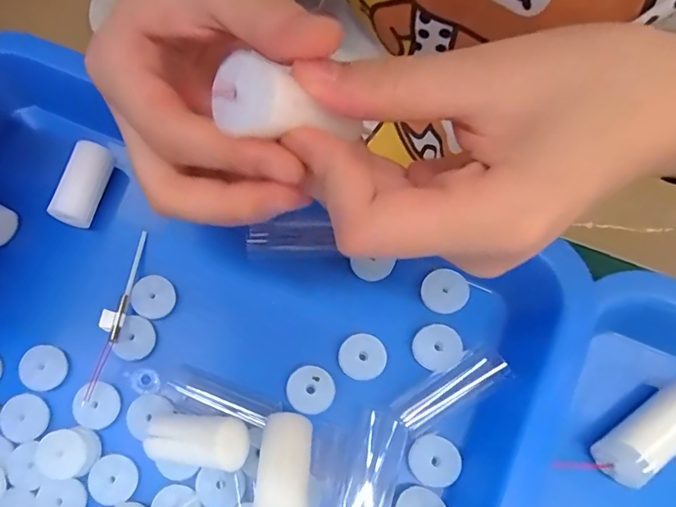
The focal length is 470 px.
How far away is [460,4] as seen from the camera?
0.272m

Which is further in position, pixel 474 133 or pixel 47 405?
pixel 47 405

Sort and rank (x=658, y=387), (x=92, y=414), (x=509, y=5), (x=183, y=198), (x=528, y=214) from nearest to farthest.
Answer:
(x=528, y=214)
(x=183, y=198)
(x=92, y=414)
(x=658, y=387)
(x=509, y=5)

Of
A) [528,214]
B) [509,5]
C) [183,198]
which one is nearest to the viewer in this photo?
[528,214]

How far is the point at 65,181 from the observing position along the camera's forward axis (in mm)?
224

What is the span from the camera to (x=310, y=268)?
235mm

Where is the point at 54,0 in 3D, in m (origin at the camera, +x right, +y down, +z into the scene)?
(-0.871, -0.765, 1.430)

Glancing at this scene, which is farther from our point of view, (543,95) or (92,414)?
(92,414)

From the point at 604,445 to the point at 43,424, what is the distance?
0.809ft

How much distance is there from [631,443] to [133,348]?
8.57 inches

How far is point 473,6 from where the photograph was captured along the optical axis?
0.888ft

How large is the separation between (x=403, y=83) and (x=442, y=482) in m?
0.155

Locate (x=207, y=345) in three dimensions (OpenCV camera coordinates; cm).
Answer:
(-6.3, 4.5, 21.8)

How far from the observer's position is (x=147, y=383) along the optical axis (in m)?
0.207

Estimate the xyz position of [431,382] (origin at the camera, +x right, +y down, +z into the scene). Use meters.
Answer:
(0.040, 0.058, 0.213)

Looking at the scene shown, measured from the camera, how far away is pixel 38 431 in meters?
0.193

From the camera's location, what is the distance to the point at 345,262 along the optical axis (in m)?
0.237

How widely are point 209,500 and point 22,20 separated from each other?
5.489 feet

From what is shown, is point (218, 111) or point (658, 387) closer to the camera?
point (218, 111)

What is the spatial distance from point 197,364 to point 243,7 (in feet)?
0.481

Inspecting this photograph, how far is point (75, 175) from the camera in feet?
0.741

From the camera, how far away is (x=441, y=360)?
0.216 metres

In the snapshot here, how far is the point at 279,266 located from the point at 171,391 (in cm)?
7.9
